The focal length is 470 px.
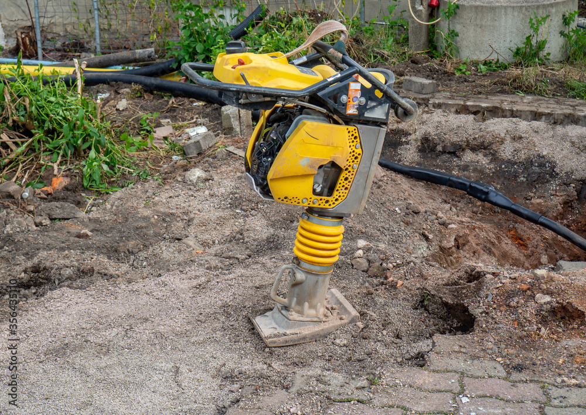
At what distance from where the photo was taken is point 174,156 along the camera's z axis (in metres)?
4.29

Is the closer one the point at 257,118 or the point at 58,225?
the point at 58,225

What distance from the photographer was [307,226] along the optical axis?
2.11 meters

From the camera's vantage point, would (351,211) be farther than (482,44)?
No

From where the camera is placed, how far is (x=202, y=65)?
6.97 ft

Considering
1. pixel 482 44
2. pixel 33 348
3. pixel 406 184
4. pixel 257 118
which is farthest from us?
pixel 482 44

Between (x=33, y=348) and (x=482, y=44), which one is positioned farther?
(x=482, y=44)

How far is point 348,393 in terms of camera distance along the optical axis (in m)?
1.94

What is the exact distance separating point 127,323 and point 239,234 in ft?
3.52

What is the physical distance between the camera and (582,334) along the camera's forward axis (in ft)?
6.97

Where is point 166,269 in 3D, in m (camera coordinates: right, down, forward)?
(-0.79, 0.39, 2.93)

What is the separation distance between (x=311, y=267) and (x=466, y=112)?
319 centimetres

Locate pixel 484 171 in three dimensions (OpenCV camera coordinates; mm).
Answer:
(1697, -319, 4188)

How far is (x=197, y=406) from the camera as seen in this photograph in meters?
1.92

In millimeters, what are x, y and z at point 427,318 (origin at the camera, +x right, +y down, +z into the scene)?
(701, 579, 2467)

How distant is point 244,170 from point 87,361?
219 centimetres

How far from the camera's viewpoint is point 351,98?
1.83 metres

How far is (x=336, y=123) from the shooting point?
1.93 meters

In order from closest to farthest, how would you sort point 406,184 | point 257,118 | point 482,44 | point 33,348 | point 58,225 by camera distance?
1. point 33,348
2. point 58,225
3. point 406,184
4. point 257,118
5. point 482,44

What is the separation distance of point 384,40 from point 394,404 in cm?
518

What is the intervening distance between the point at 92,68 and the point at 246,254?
173 inches

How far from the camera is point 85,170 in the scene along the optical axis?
3766 mm

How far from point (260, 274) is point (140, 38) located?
5.76 metres
